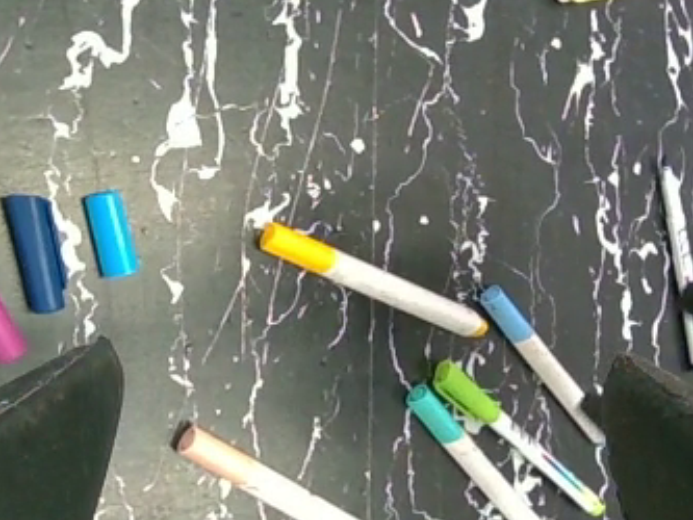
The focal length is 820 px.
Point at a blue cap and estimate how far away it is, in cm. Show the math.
Location: (32, 223)
Edge pixels: (24, 194), (53, 311)
Span in the image = sqrt((53 - 24)**2 + (311 - 194)**2) = 121 px
True span ~ 4.1 cm
Distance from the camera = focal length * true span / span in the image = 820 * 4.1 / 121 = 27.8 cm
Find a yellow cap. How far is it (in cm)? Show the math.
Location: (286, 244)
Edge pixels: (261, 233), (334, 264)
Span in the image = sqrt((334 - 261)**2 + (264 - 233)**2) = 79 px
True span ~ 3.3 cm
Distance from the camera = focal length * true span / span in the image = 820 * 3.3 / 79 = 34.3 cm
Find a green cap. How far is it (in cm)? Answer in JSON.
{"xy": [452, 381], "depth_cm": 37.9}
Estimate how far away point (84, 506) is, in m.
0.132
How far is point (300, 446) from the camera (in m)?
0.347
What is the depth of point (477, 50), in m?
0.393
